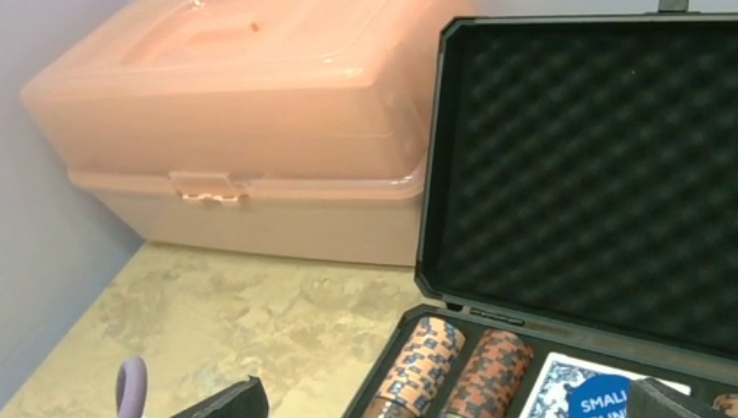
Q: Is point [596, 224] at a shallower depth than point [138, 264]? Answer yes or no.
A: Yes.
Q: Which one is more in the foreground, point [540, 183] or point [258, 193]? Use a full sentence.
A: Comparing point [540, 183] and point [258, 193], the smaller distance from the camera belongs to point [540, 183].
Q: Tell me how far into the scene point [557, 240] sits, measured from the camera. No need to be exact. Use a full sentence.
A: The z-distance from the camera to point [557, 240] is 43 cm.
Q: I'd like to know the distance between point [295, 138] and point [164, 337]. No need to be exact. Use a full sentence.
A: Measured in 3D, the distance from point [295, 138] to point [164, 337] is 27 cm.
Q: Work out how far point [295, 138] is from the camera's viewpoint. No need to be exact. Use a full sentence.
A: Point [295, 138] has a depth from the camera of 51 cm.
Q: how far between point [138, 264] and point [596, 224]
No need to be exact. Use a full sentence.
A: The distance of point [138, 264] from point [596, 224] is about 54 cm.
